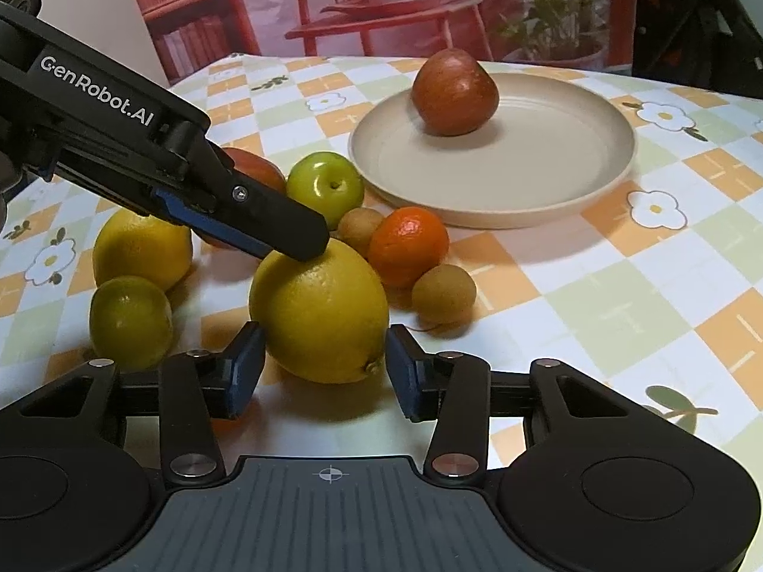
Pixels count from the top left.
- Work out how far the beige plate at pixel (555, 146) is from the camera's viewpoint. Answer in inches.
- I'd say 10.8 inches.
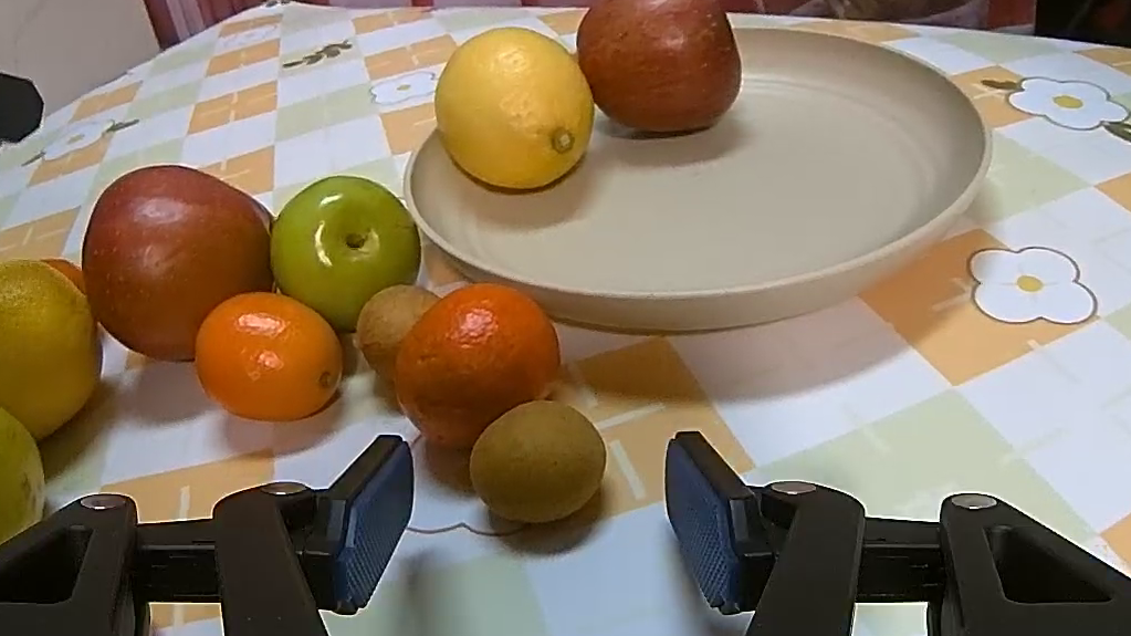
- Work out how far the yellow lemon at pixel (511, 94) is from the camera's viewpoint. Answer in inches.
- I'd say 10.6 inches.
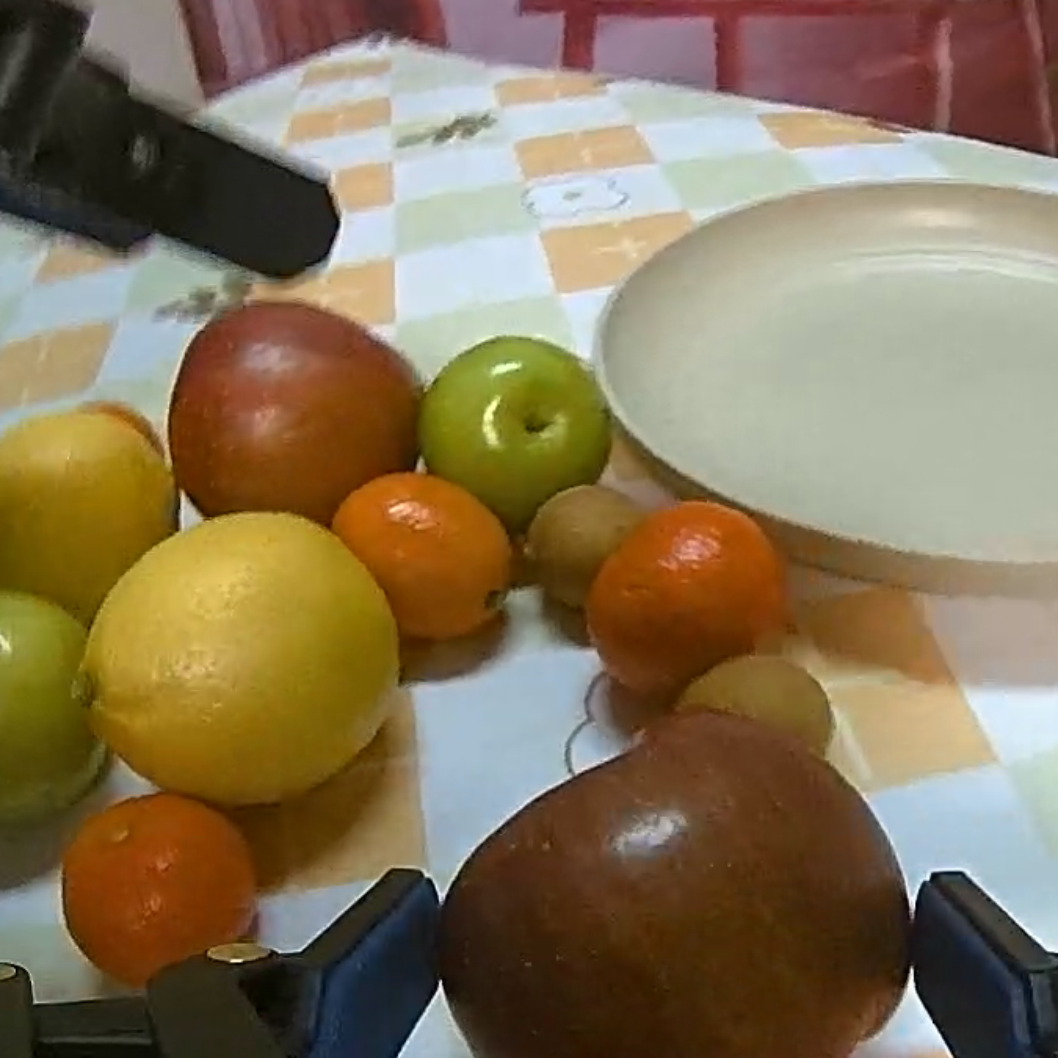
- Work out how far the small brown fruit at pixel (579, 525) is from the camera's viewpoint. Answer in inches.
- I'd say 9.9 inches.
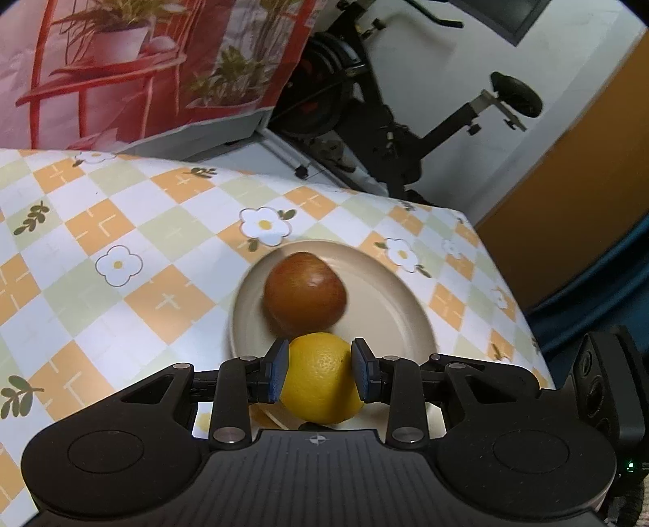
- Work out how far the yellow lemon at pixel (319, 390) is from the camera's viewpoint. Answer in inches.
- I'd say 6.0 inches.
